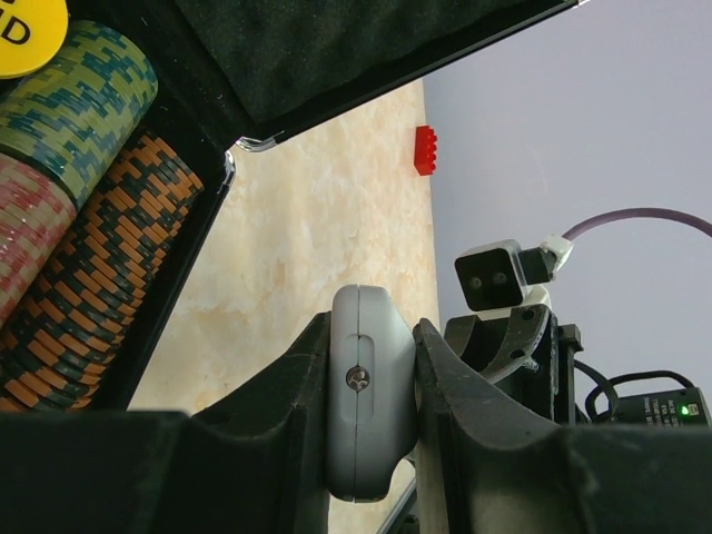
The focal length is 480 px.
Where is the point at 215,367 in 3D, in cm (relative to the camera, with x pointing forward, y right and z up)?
(29.0, -8.4, -6.0)

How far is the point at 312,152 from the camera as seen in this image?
16.12 inches

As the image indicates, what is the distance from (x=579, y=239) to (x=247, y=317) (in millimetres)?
566

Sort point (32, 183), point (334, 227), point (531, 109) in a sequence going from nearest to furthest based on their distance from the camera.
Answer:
point (32, 183)
point (334, 227)
point (531, 109)

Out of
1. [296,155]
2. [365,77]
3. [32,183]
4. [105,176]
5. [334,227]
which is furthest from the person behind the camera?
[334,227]

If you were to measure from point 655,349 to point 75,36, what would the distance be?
758 millimetres

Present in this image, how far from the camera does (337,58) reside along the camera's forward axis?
0.813 ft

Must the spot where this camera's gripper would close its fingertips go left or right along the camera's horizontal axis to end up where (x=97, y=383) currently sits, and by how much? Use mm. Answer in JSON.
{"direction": "left", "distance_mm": 102}

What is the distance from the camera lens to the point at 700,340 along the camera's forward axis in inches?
25.51

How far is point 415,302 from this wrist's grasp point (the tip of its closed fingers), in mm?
501

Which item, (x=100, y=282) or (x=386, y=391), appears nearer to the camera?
(x=386, y=391)

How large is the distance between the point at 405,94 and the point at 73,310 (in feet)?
1.856

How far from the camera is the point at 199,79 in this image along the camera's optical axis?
230mm

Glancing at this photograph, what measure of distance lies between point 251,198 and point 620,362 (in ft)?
2.025

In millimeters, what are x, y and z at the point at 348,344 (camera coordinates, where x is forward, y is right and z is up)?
(107, -1, -17)

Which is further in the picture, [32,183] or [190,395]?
[190,395]

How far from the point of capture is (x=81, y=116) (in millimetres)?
169

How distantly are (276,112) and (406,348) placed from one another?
0.191 meters

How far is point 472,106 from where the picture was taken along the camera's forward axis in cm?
76.5

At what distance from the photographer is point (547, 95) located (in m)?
0.715

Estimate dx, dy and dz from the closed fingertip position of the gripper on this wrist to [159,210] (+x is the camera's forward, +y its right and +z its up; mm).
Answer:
(55, -87, 43)

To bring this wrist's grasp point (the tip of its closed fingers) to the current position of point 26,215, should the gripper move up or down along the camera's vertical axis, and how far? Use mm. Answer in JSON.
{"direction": "up", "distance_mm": 35}

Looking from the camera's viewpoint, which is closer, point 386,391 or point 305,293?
point 386,391

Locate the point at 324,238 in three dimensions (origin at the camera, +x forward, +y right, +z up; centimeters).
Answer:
(42.4, -2.7, 2.5)

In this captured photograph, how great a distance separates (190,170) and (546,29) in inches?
27.07

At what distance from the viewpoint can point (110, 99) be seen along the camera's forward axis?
179 mm

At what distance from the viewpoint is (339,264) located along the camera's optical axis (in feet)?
1.473
